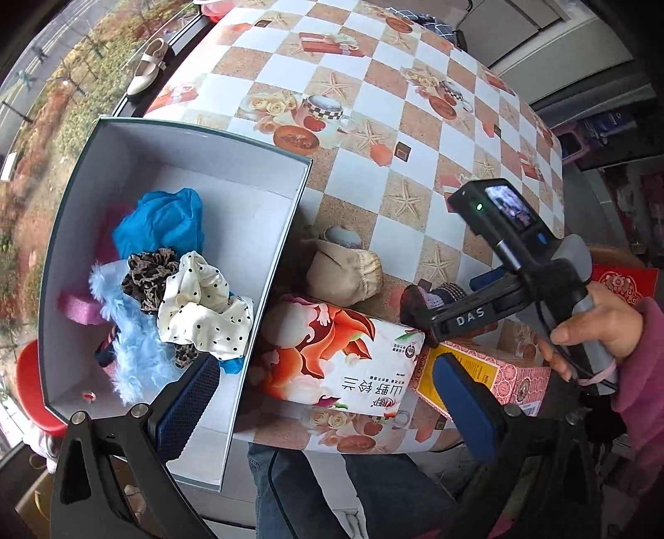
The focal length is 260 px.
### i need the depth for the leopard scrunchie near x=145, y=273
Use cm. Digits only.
15.1

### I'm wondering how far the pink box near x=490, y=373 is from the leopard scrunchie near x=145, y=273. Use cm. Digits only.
29.0

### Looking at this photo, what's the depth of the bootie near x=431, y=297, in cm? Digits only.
25.6

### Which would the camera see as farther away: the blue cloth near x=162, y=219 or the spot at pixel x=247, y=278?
spot at pixel x=247, y=278

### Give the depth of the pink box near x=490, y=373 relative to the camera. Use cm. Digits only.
18.0

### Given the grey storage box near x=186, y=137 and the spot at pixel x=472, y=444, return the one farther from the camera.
grey storage box near x=186, y=137

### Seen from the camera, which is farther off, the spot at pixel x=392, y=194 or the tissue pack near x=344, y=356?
spot at pixel x=392, y=194

